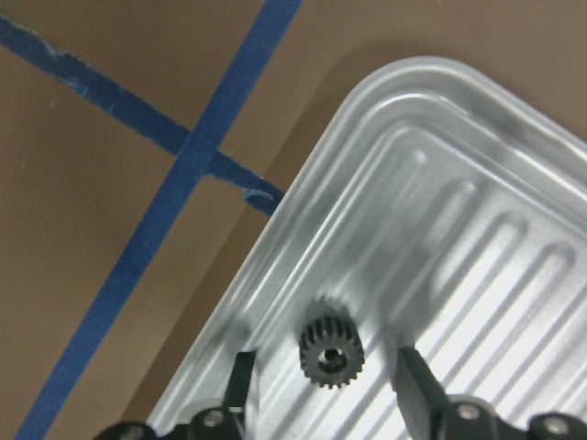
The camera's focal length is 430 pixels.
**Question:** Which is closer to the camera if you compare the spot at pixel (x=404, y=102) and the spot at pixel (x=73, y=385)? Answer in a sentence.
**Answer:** Looking at the spot at pixel (x=404, y=102) and the spot at pixel (x=73, y=385), what sits nearer the lens is the spot at pixel (x=404, y=102).

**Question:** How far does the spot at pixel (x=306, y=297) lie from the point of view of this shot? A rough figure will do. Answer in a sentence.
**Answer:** From the viewpoint of this photo, the spot at pixel (x=306, y=297) is 15 centimetres away.

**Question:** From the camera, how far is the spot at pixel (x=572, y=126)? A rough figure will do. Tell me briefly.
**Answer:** The spot at pixel (x=572, y=126) sits 14 centimetres from the camera.

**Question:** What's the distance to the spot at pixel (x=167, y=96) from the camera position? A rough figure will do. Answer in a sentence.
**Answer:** The z-distance from the camera to the spot at pixel (x=167, y=96) is 14 centimetres.

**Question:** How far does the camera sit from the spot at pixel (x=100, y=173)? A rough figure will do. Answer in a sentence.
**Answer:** The spot at pixel (x=100, y=173) lies at roughly 14 centimetres from the camera.

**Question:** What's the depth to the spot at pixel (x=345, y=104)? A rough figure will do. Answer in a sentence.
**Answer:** The spot at pixel (x=345, y=104) appears at a camera distance of 14 centimetres.

